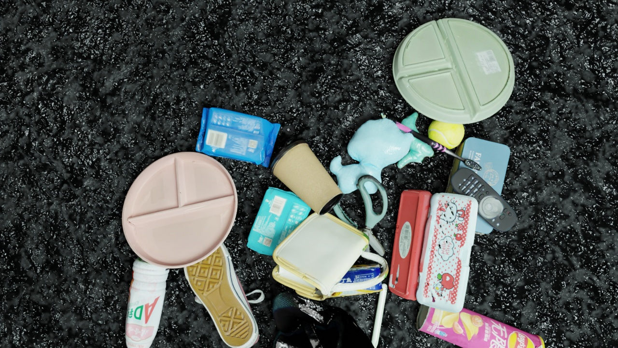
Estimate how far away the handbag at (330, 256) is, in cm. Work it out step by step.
Opposite edges: (272, 271), (388, 271)
Real span across the line of sight ≈ 20.3 cm
Apparent span = 388 - 272 = 116 px
Focal length ≈ 440 px
Distance from the camera = focal length · real span / apparent span = 440 · 20.3 / 116 = 77.0 cm
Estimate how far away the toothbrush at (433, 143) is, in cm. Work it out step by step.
Opposite edges: (396, 125), (481, 169)
Real span across the line of sight ≈ 17.6 cm
Apparent span = √((481 - 396)² + (169 - 125)²) = 96 px
Distance from the camera = focal length · real span / apparent span = 440 · 17.6 / 96 = 80.7 cm
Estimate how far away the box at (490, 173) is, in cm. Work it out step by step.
Opposite edges: (497, 142), (475, 232)
Real span across the line of sight ≈ 17.3 cm
Apparent span = √((497 - 475)² + (232 - 142)²) = 93 px
Distance from the camera = focal length · real span / apparent span = 440 · 17.3 / 93 = 81.8 cm
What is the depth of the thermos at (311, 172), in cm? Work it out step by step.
Opposite edges: (281, 150), (335, 204)
Real span across the line of sight ≈ 14.2 cm
Apparent span = √((335 - 281)² + (204 - 150)²) = 76 px
Distance from the camera = focal length · real span / apparent span = 440 · 14.2 / 76 = 82.2 cm
